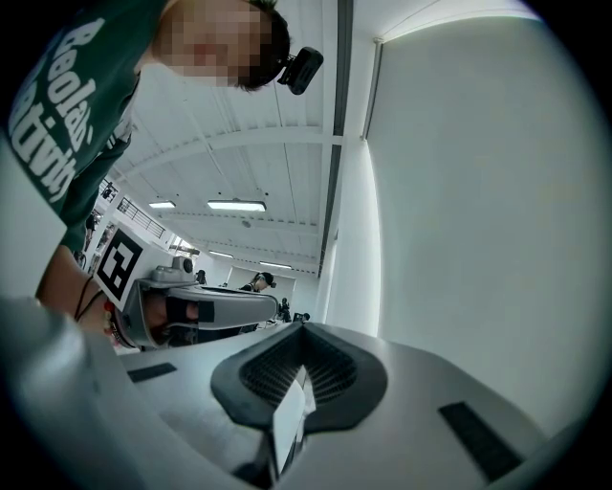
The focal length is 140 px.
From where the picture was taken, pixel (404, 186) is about 390 millimeters away.
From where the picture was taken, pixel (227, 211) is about 2769 millimeters away.
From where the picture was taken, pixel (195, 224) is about 3421 millimeters away.
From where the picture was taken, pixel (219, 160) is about 1658 millimeters away.
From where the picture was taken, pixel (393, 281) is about 411 millimeters away.
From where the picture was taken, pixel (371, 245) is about 592 millimeters away.
